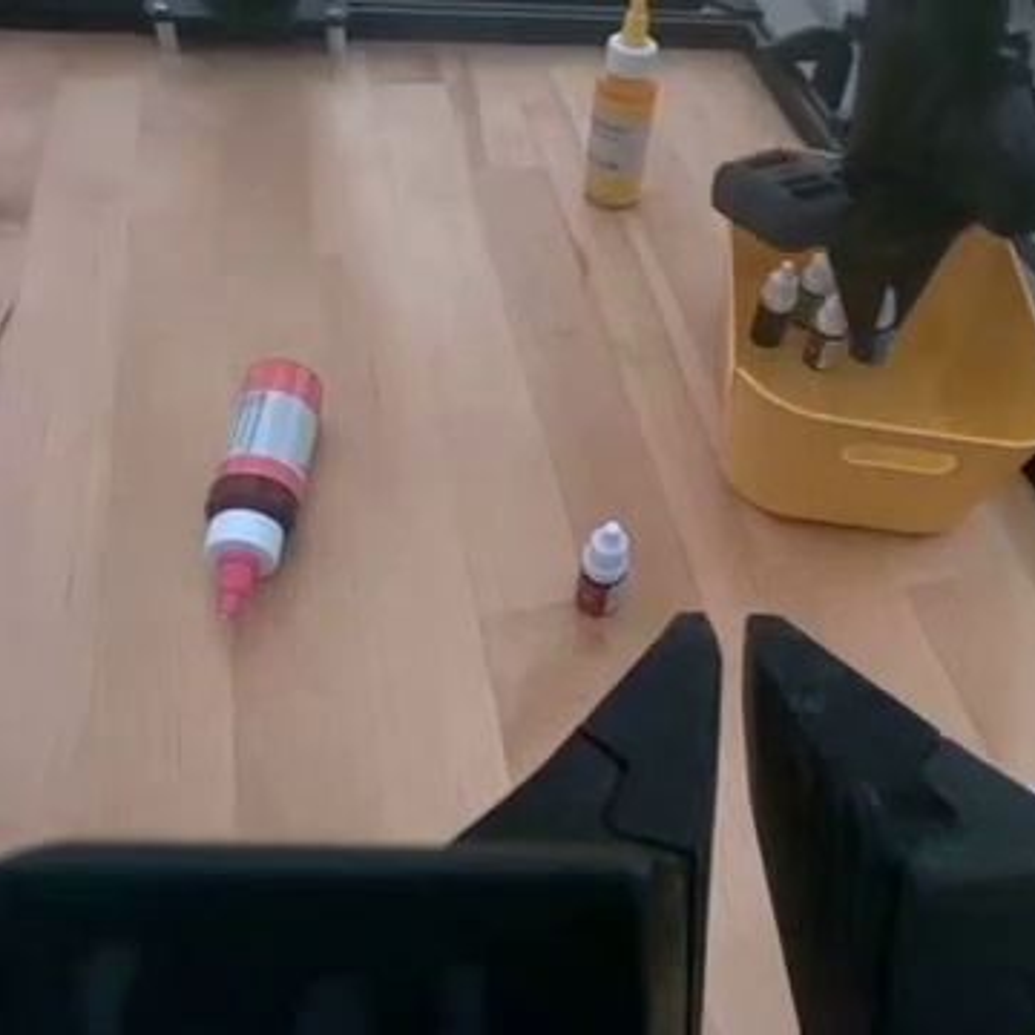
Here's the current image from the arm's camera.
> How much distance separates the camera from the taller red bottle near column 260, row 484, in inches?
Roughly 14.4 inches.
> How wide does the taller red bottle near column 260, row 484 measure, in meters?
Somewhere near 0.032 meters.
